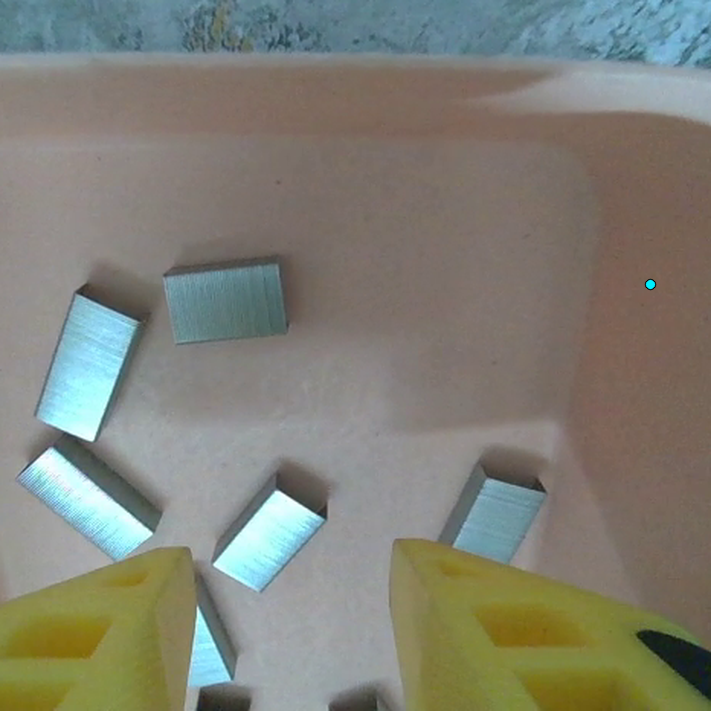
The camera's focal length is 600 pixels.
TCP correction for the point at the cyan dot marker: 5.1 cm to the right and 4.4 cm up
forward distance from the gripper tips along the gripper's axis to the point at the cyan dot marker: 1.0 cm
